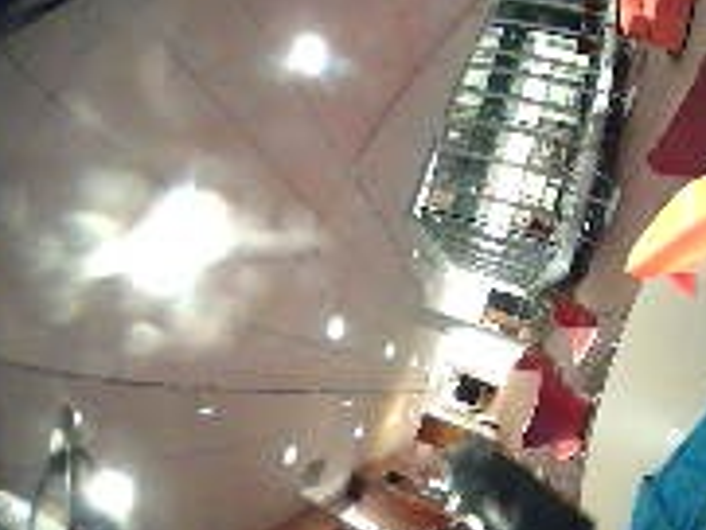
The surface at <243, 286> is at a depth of 2.64 metres.
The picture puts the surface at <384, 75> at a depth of 3.51 metres.
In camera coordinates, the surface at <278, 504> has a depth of 3.30 metres.
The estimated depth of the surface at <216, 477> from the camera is 2.48 metres.
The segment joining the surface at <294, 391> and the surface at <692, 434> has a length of 3.63 metres.
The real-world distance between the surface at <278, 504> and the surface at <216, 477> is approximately 1.41 metres.
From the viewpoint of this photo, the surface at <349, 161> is 3.45 metres away.
